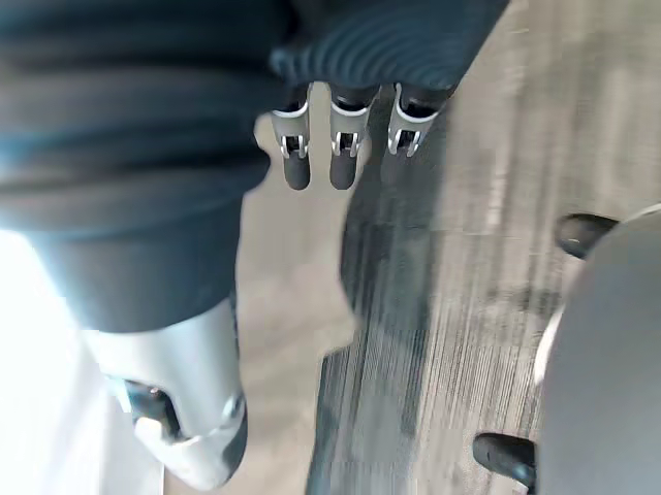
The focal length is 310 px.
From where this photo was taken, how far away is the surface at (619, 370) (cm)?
It's 12.5 cm away.
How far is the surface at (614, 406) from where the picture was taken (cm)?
12.1 cm or so.
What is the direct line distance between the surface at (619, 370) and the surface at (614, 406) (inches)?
0.6 in
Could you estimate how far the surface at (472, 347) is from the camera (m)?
0.553 m.
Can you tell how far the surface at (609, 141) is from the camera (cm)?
45.2 cm.
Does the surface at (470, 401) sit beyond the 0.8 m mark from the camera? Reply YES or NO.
NO
